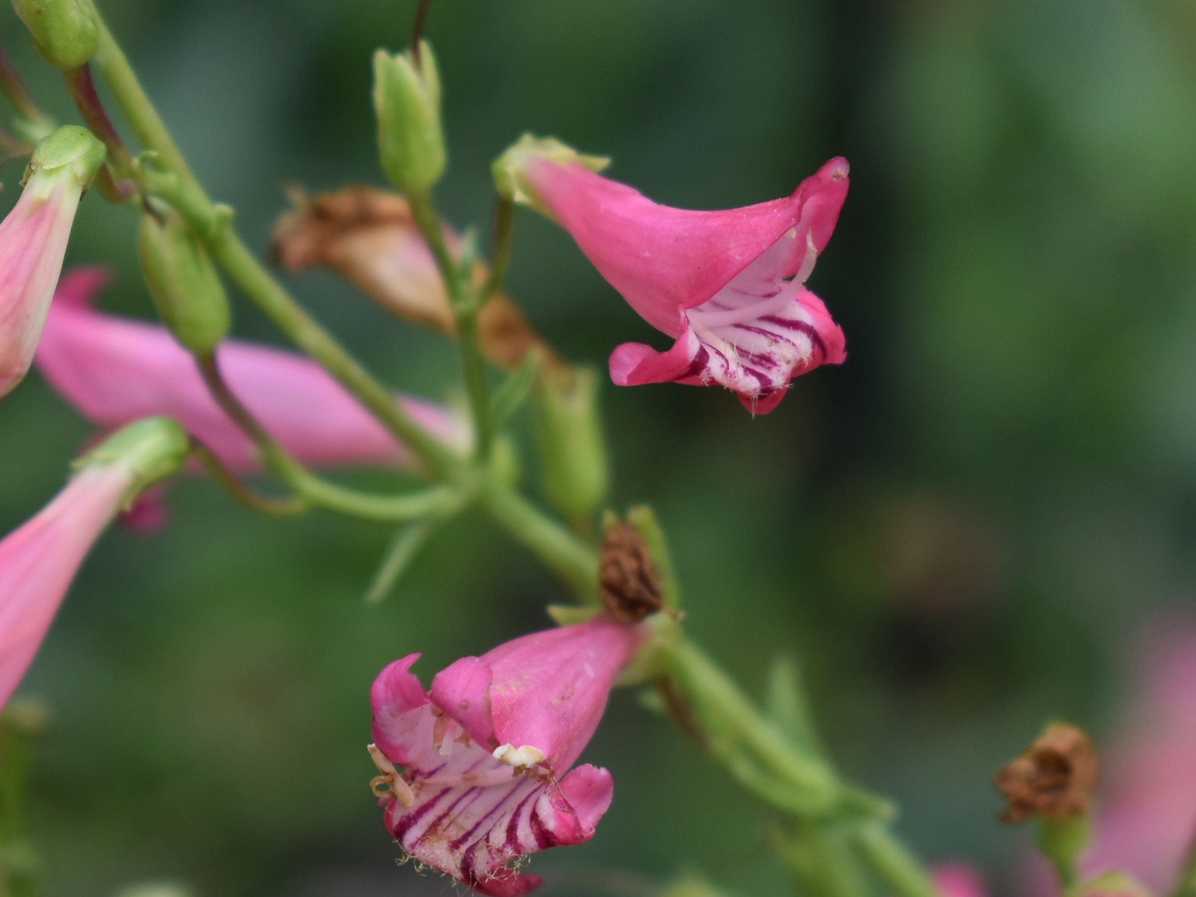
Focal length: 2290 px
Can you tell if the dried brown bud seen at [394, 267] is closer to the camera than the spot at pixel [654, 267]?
no

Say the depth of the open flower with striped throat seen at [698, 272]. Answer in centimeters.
I'd say 13 cm.

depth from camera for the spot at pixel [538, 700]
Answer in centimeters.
Looks like 13 cm.

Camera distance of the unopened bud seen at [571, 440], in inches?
Its depth is about 6 in.

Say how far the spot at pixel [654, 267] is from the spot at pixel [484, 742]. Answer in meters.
It comes to 0.03 m.

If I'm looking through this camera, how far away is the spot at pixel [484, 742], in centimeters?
12 cm from the camera.

